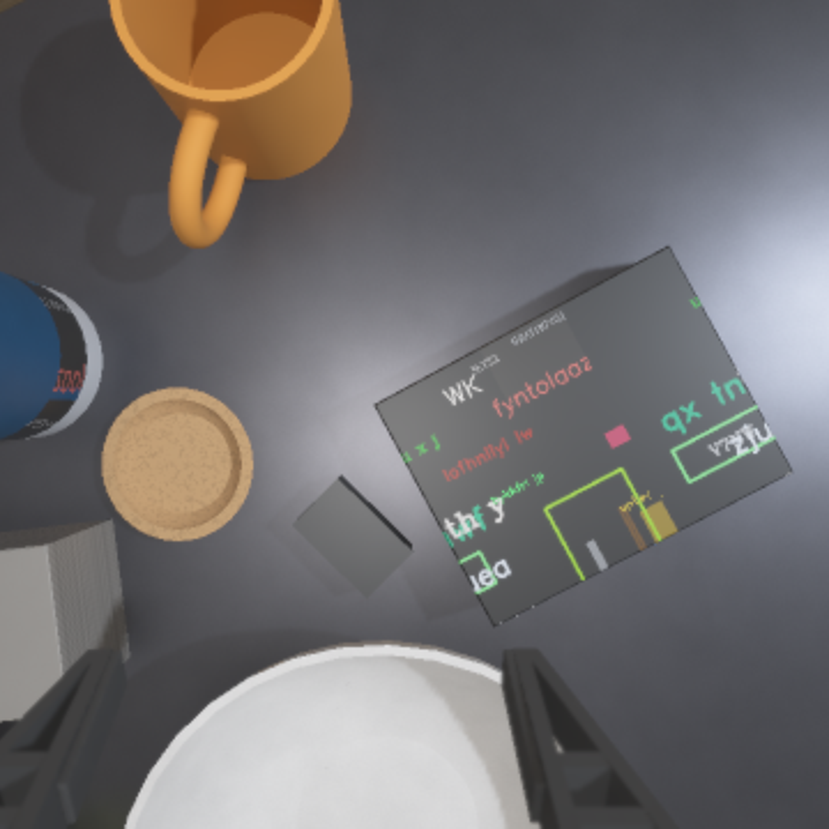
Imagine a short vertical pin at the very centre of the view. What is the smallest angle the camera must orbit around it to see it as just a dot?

1°

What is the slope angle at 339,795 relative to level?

0°

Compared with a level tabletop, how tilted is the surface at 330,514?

0°

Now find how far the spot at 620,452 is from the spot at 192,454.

16cm

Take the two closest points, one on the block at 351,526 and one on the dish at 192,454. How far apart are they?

2cm

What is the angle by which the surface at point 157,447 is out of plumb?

90°

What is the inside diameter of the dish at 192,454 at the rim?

5cm

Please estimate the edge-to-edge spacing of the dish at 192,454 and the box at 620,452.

5cm

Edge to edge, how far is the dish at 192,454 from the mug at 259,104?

5cm

